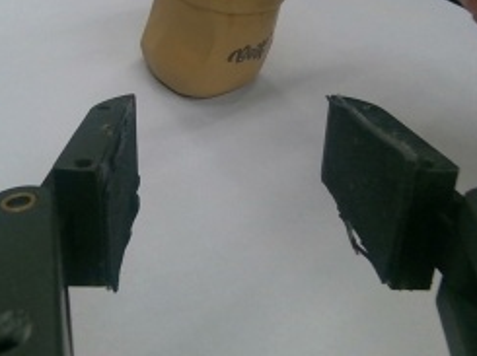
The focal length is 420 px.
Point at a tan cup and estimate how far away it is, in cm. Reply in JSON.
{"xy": [211, 26], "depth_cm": 23.4}
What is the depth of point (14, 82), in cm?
25.0
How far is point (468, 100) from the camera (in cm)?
33.0
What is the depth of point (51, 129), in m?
0.227
